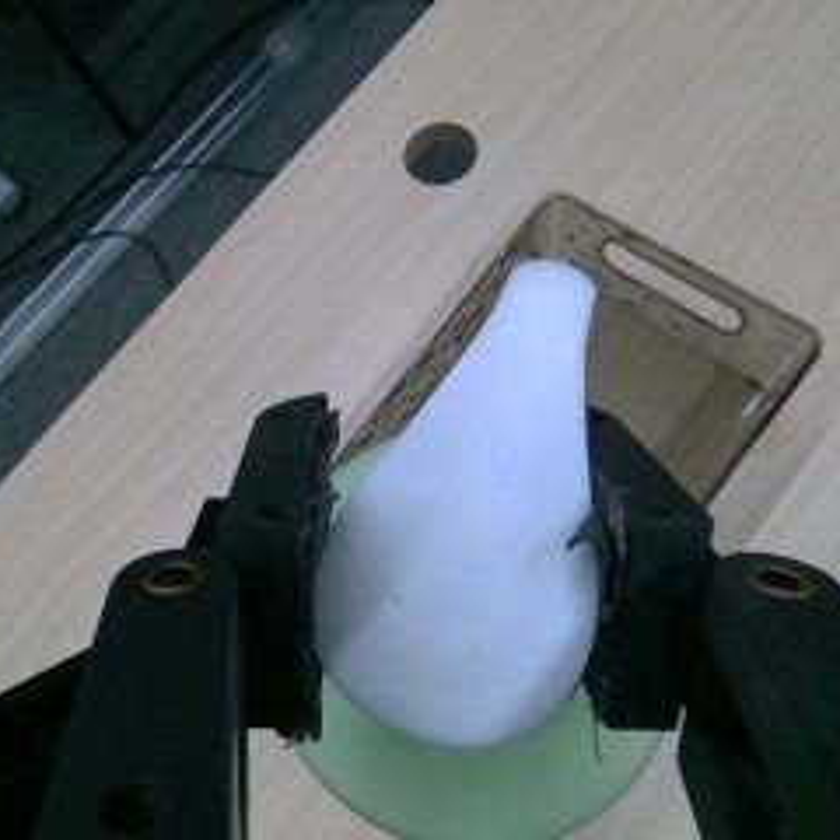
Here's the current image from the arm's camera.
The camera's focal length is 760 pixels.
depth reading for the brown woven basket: 44.0 centimetres
